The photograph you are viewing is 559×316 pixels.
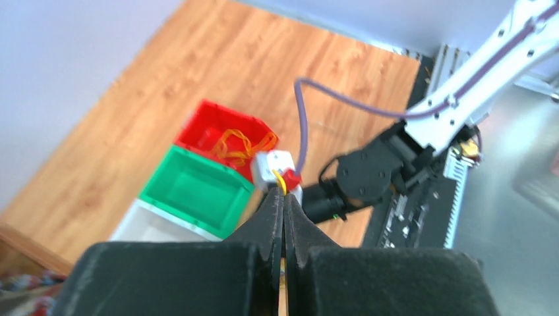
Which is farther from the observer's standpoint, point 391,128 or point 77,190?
point 77,190

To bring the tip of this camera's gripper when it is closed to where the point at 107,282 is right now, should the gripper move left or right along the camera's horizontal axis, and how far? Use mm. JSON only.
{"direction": "left", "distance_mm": 19}

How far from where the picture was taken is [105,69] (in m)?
0.689

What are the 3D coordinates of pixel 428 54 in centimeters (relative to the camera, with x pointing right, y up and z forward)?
(42.0, 31.2, 82.5)

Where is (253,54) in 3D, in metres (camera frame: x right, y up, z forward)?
(-0.084, 0.287, 0.765)

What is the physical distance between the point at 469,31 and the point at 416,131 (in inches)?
22.77

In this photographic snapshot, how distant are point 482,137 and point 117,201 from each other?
0.833m

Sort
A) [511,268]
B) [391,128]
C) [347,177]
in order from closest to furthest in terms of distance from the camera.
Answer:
[347,177] < [391,128] < [511,268]

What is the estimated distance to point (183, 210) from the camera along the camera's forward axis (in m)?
0.587

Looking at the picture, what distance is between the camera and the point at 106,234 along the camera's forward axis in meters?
0.572

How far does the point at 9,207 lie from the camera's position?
59.1 cm

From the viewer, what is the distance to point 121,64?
724mm

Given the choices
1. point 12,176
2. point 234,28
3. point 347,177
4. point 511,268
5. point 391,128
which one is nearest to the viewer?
point 347,177

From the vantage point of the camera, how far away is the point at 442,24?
0.738 meters

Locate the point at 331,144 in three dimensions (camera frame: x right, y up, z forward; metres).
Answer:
(0.109, 0.038, 0.656)

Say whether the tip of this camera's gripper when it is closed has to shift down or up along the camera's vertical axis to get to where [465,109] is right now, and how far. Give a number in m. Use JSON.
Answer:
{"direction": "up", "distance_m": 0.076}

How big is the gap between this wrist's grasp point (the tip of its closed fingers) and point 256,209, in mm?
456

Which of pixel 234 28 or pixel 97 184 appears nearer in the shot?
pixel 97 184

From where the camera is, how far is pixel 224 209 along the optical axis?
1.941ft

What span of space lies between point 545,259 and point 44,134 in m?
1.061

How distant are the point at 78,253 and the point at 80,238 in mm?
28

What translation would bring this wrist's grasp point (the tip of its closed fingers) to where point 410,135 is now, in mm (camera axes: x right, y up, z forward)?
(158, 50, 204)

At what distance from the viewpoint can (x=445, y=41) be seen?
77.2 cm

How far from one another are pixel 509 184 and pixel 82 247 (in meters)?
0.904

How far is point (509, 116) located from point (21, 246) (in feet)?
3.527

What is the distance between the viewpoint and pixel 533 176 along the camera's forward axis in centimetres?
62.1

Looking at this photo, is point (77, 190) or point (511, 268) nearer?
point (511, 268)
